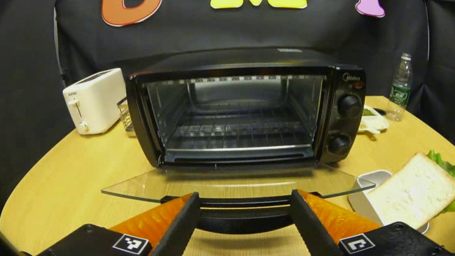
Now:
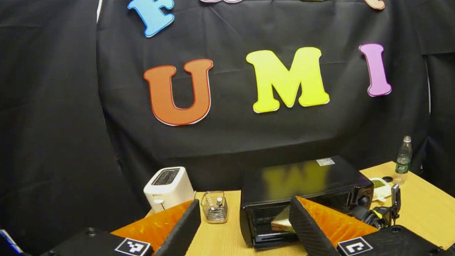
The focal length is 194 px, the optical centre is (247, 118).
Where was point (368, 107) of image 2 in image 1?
[355, 25]
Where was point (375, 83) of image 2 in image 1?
[365, 1]
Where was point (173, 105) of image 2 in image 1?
[122, 6]
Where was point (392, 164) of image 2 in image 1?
[385, 97]
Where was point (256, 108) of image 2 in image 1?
[214, 3]
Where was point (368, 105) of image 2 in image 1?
[355, 23]
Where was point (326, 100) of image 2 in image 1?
[303, 5]
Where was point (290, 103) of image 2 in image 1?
[256, 2]
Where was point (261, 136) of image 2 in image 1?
[217, 33]
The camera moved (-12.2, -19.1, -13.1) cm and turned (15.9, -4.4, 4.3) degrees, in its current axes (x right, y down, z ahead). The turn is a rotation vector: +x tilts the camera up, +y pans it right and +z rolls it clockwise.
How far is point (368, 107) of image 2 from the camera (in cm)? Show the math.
Match in image 1: (355, 25)
Lens distortion: too large to triangulate
Depth by eye ≈ 72.0 cm
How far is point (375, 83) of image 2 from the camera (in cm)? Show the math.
Match in image 1: (365, 1)
Lens distortion: too large to triangulate
Depth by eye ≈ 70.9 cm
